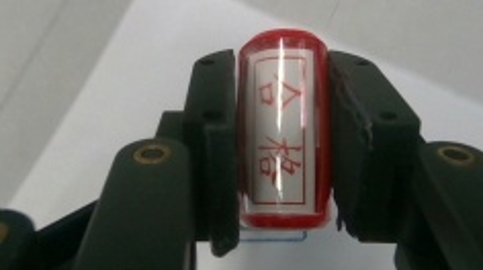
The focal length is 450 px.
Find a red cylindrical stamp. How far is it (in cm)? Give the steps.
Pixel: (283, 156)
Edges: (280, 29), (286, 227)
Apparent size = sqrt((286 - 280)^2 + (227 - 29)^2) = 198 px
Real size: about 4.7 cm
Depth = focal length * real size / apparent size = 450 * 4.7 / 198 = 10.7 cm
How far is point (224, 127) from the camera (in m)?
0.083
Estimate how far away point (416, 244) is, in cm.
8.1
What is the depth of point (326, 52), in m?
0.112
